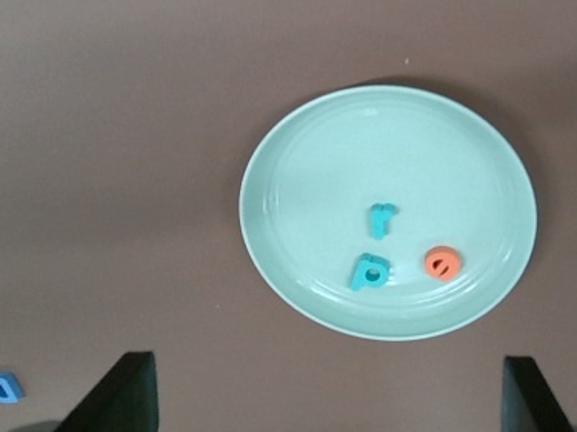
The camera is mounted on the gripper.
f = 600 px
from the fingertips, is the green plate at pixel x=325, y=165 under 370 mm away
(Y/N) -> Y.
